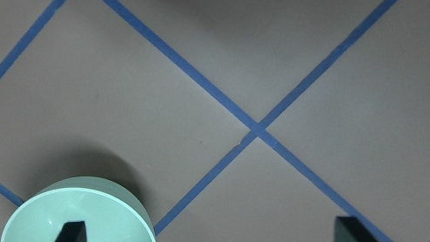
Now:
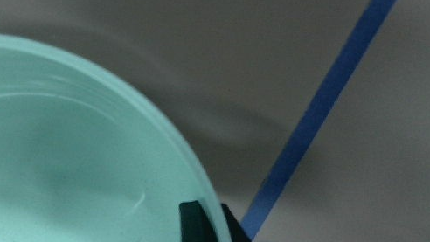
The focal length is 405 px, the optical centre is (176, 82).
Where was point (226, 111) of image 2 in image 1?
[144, 197]
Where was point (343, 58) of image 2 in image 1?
[195, 188]
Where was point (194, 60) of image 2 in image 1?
[136, 175]
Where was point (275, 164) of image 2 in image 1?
[159, 222]
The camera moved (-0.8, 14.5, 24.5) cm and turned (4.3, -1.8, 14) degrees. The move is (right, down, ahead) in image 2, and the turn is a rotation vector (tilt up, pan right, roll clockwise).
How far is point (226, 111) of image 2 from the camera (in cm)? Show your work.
Same point in image 1: (144, 197)
Lens distortion: small
With the camera's turn undone = (144, 197) rotated by (-4.3, 1.8, -14) degrees = (189, 233)
Parallax in y = 233 - 111 = 122 px
Pixels from centre = 233 - 82 = 151 px
Depth = (focal length · move down - pixels from centre · move ahead) / parallax = (405 · 14.5 - 151 · 24.5) / 122 = (5872.5 - 3699.5) / 122 = 2173 / 122 = 17.8 cm
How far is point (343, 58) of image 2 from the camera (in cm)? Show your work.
Same point in image 1: (195, 188)
Lens distortion: small
With the camera's turn undone = (195, 188) rotated by (-4.3, 1.8, -14) degrees = (238, 212)
Parallax in y = 212 - 58 = 154 px
Pixels from centre = 212 - 82 = 130 px
Depth = (focal length · move down - pixels from centre · move ahead) / parallax = (405 · 14.5 - 130 · 24.5) / 154 = (5872.5 - 3185) / 154 = 2687.5 / 154 = 17.5 cm
